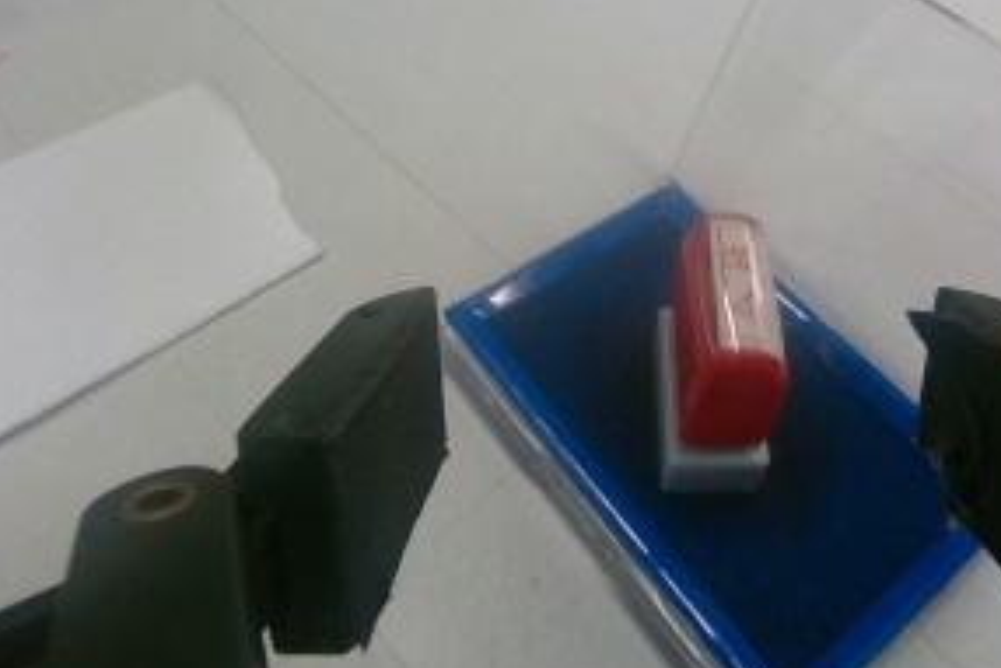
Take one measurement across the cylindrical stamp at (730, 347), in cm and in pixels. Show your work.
Actual size ~ 5.1 cm
Edges: (726, 214), (734, 445)
Size in pixels = sqrt((734 - 726)**2 + (445 - 214)**2) = 231 px
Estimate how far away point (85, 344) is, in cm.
21.7
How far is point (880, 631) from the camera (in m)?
0.166
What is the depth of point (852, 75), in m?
0.205
